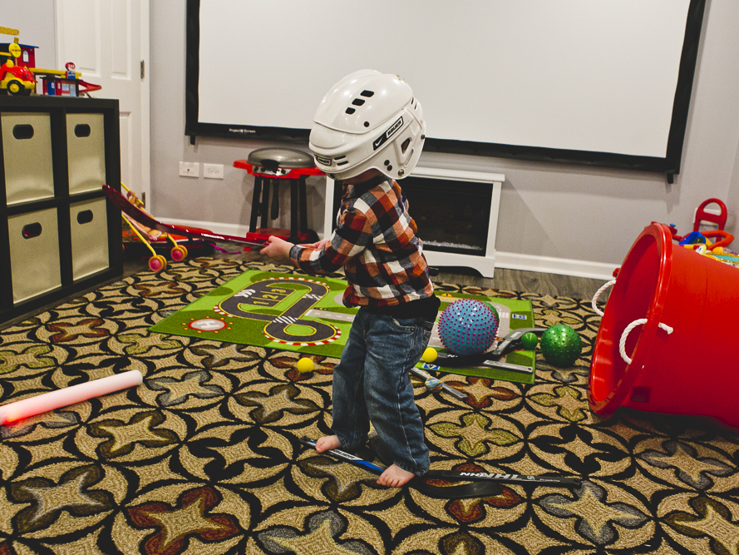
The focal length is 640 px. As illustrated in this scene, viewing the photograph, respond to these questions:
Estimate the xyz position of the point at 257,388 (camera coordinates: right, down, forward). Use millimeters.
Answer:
(-344, 339, 1952)

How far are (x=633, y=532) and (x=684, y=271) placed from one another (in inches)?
27.9

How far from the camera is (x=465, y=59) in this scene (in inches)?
144

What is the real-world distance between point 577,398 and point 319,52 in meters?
2.65

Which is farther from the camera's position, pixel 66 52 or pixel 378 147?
pixel 66 52

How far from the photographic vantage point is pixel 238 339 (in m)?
2.32

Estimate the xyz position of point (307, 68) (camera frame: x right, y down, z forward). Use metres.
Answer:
(-0.38, -1.26, 3.83)

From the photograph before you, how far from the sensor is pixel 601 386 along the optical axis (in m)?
2.05

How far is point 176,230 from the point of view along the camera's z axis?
7.49 ft

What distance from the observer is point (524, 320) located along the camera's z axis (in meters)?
2.76

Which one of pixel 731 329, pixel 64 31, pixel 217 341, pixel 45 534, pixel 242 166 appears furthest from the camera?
pixel 242 166

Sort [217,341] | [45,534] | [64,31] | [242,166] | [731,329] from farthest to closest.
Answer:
[242,166]
[64,31]
[217,341]
[731,329]
[45,534]

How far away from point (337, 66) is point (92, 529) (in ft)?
10.2

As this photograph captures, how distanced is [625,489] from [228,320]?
1548mm

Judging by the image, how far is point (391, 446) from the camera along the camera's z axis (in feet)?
4.90

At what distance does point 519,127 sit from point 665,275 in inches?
87.7

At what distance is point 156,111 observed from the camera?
4.07 m

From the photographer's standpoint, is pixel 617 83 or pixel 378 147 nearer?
pixel 378 147

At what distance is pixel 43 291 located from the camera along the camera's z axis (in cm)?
255

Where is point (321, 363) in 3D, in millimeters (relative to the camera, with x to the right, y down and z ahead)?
(-165, 292, 2174)

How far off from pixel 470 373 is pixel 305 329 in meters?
0.67

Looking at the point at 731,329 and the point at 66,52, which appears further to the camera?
the point at 66,52

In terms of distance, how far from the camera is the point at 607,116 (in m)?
3.62
